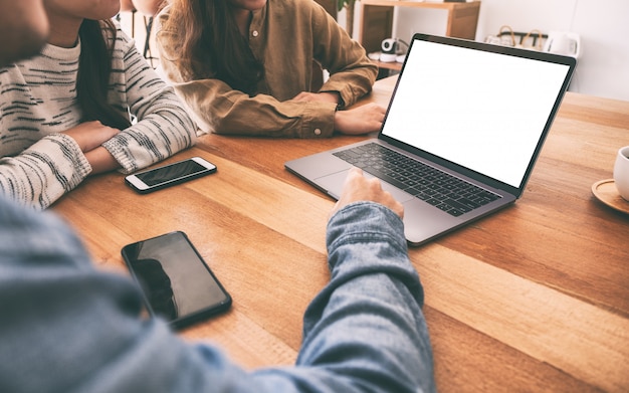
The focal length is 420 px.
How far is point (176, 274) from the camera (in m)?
0.54
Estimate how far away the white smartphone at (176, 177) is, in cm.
83.6
